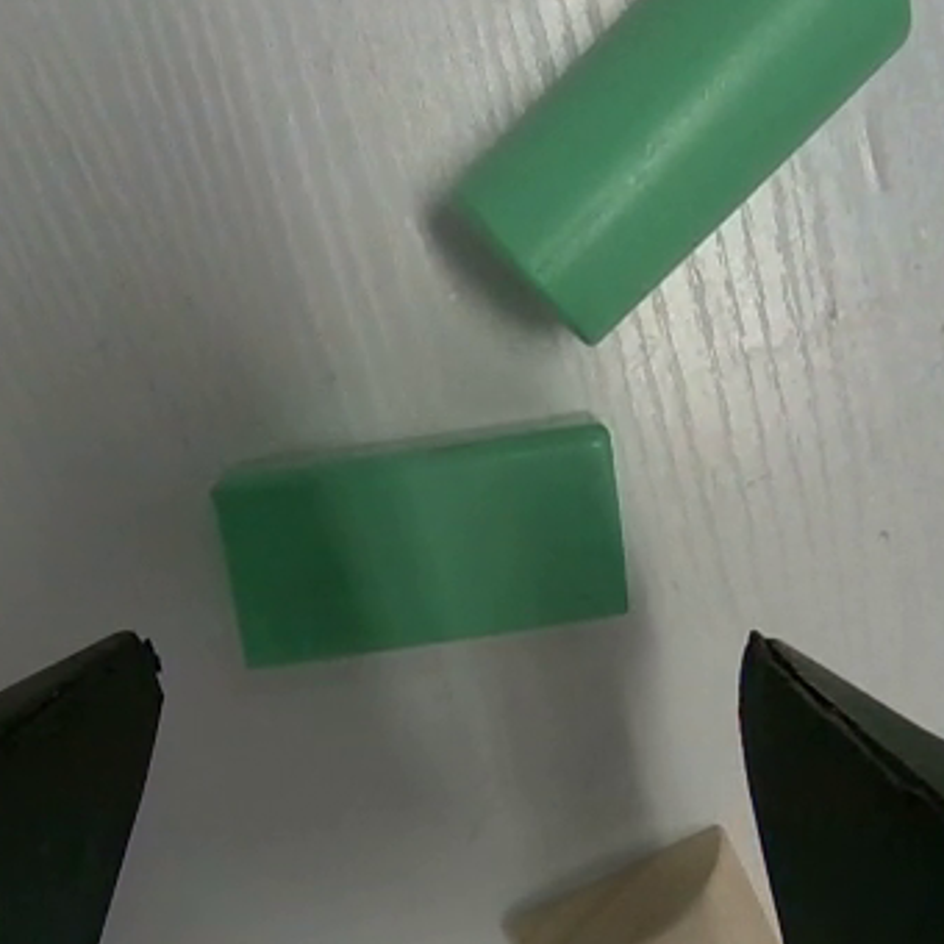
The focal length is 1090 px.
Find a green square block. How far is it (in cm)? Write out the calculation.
Pixel: (426, 540)
Edge pixels: (228, 569), (618, 513)
Size in the image = √((618 − 228)² + (569 − 513)²) = 394 px
Physical size ≈ 6.1 cm
Depth = focal length × physical size / size in the image = 1090 × 6.1 / 394 = 16.9 cm
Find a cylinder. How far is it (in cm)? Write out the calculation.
Pixel: (778, 12)
Edge pixels: (616, 22), (768, 173)
Size in the image = √((768 − 616)² + (173 − 22)²) = 214 px
Physical size ≈ 2.8 cm
Depth = focal length × physical size / size in the image = 1090 × 2.8 / 214 = 14.3 cm
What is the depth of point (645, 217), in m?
0.141
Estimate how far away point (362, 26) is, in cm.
15.6
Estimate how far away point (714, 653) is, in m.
0.187
